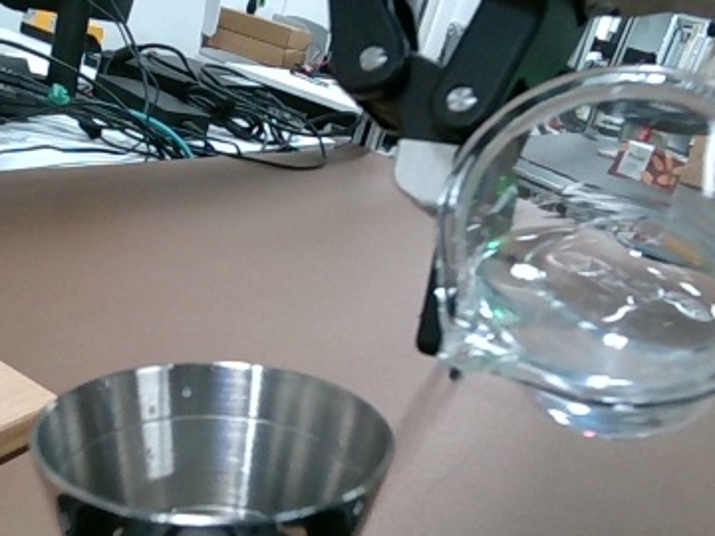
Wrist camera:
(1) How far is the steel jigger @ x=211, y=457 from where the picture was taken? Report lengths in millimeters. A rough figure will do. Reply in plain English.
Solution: The steel jigger @ x=211, y=457 sits 122 mm from the camera.
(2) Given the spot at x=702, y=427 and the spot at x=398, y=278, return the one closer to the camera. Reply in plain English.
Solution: In the depth comparison of the spot at x=702, y=427 and the spot at x=398, y=278, the closer one is the spot at x=702, y=427.
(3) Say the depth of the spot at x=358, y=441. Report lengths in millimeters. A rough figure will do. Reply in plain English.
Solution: The spot at x=358, y=441 is at a depth of 111 mm.
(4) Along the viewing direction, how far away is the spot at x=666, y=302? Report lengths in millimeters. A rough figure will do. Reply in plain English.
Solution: The spot at x=666, y=302 lies at roughly 142 mm from the camera.
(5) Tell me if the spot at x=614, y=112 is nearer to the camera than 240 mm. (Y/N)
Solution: Y.
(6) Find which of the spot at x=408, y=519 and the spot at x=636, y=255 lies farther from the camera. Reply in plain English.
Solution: Of the two, the spot at x=408, y=519 and the spot at x=636, y=255, the farther is the spot at x=408, y=519.
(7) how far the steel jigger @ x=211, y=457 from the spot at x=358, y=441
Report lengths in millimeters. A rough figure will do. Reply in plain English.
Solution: The 3D distance between the steel jigger @ x=211, y=457 and the spot at x=358, y=441 comes to 26 mm.
